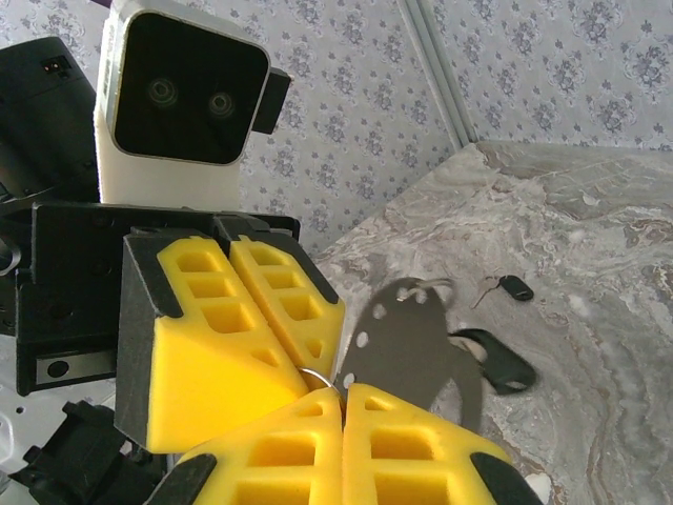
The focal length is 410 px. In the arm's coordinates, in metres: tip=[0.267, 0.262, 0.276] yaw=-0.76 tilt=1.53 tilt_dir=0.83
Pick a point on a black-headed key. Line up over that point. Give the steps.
Black-headed key: at (494, 363)
Spot straight below the gripper: below the picture
Gap right in the picture ≈ 0.042 m
Gap up in the picture ≈ 0.230 m
Picture right, in the arm's axes = (cos(yaw), sin(yaw)) = (cos(-0.76), sin(-0.76)) = (0.725, -0.689)
Picture up, in the arm's axes = (-sin(yaw), cos(yaw)) = (0.689, 0.725)
Move = gap right × picture right + gap up × picture up = 0.042 × (0.725, -0.689) + 0.230 × (0.689, 0.725) = (0.189, 0.138) m
New position = tip + move = (0.267, 0.262) + (0.189, 0.138) = (0.456, 0.400) m
Length of the move = √(0.189² + 0.138²) = 0.234 m
Lined up already (within 0.02 m)? 0.234 ≥ 0.02, so no
